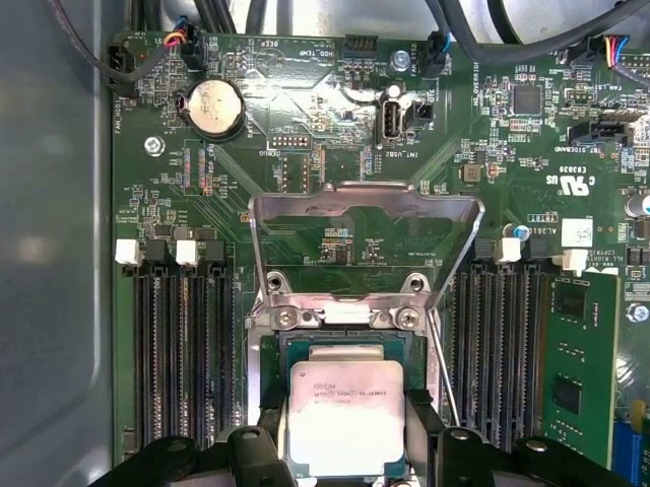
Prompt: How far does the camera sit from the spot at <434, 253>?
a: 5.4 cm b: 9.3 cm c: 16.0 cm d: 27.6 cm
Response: c

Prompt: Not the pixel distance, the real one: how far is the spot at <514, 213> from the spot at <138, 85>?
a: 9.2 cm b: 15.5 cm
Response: b

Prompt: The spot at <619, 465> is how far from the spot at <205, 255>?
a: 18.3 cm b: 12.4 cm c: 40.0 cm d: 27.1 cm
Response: a

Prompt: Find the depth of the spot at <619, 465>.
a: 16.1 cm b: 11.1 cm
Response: a

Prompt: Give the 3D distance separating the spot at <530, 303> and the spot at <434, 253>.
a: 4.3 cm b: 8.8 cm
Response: a

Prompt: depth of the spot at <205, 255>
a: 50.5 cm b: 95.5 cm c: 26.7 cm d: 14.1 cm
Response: d

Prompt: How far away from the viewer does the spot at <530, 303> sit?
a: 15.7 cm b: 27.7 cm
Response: a

